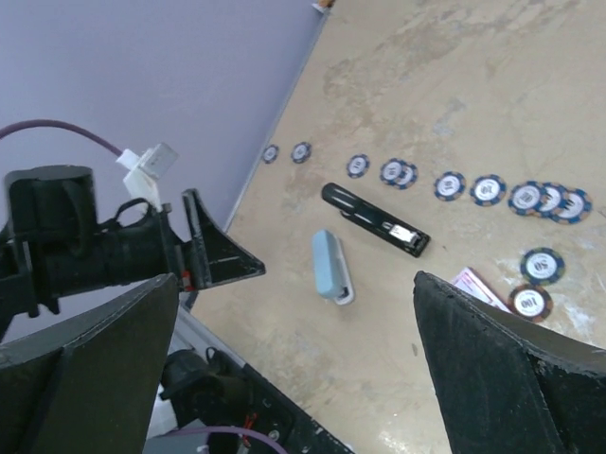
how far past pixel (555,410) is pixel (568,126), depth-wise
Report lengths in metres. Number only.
0.383
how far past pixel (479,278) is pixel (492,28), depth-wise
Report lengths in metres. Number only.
0.115
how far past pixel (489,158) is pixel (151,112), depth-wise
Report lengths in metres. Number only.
0.205
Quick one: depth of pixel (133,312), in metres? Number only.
0.107
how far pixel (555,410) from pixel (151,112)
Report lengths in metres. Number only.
0.738
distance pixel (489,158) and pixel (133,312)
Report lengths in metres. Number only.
0.485
